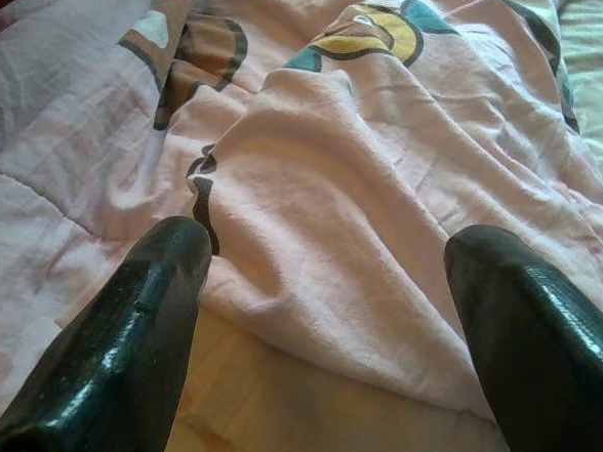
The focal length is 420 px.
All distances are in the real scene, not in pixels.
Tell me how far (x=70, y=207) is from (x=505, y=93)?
24.8 cm

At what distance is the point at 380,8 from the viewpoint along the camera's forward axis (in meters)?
0.25

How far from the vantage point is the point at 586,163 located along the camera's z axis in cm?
24.2

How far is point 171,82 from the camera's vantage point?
0.30 meters

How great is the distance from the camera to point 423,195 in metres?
0.18

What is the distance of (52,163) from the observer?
0.22 meters

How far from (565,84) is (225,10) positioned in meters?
0.29

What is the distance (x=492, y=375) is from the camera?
81mm

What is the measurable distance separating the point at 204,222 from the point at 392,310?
84 millimetres

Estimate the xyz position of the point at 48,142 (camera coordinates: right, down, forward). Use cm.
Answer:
(-13.8, -4.5, 21.9)

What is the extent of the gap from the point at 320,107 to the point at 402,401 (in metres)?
0.12

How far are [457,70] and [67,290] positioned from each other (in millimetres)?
233

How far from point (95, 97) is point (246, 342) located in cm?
18.6

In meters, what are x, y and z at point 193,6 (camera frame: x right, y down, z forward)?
(-0.103, -0.207, 0.380)

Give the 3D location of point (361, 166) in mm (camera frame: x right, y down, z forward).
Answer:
(25, -25, 172)

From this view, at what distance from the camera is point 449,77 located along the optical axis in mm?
223

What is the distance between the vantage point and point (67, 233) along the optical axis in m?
0.21

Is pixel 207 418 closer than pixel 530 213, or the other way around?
pixel 207 418

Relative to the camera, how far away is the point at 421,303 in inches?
6.01

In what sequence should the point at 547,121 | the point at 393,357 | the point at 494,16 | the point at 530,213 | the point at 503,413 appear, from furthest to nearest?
the point at 494,16 > the point at 547,121 > the point at 530,213 > the point at 393,357 > the point at 503,413

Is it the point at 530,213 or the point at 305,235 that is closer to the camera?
the point at 305,235

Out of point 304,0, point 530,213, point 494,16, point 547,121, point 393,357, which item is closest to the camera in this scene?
point 393,357

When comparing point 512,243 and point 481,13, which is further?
point 481,13
